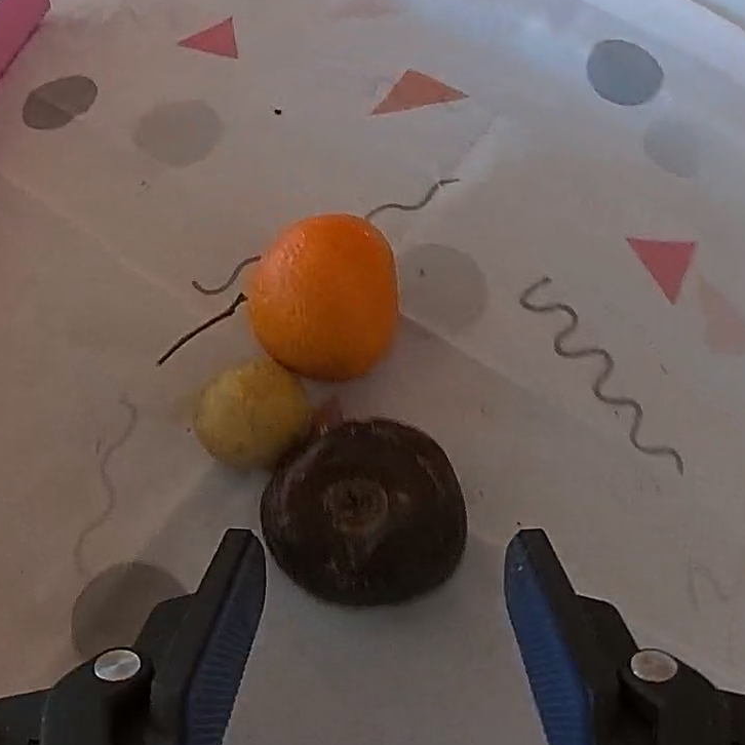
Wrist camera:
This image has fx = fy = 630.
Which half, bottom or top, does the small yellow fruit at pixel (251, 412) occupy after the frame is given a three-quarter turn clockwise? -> bottom
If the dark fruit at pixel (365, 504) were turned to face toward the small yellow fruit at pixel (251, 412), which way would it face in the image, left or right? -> left
